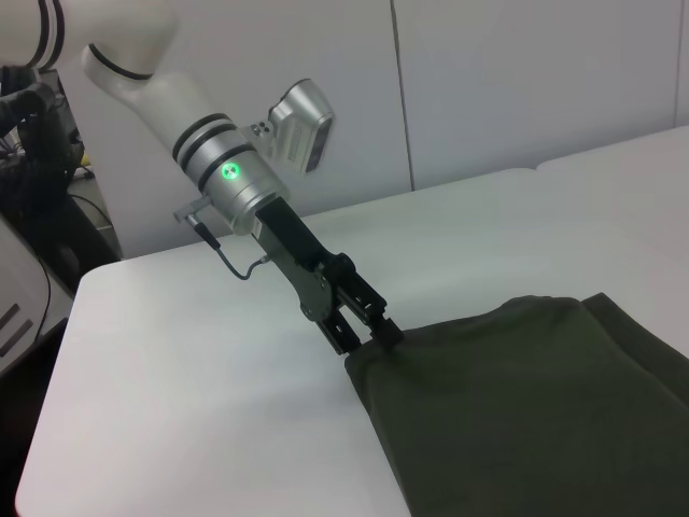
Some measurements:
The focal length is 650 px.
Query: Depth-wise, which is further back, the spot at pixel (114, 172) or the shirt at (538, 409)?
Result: the spot at pixel (114, 172)
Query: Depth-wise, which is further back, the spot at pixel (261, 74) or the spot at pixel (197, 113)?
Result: the spot at pixel (261, 74)
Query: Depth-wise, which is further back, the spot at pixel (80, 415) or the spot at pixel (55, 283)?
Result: the spot at pixel (55, 283)
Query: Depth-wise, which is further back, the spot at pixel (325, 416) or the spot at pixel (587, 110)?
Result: the spot at pixel (587, 110)
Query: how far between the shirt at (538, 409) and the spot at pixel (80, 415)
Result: 37 cm
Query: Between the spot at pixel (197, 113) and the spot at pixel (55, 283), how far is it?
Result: 159 cm
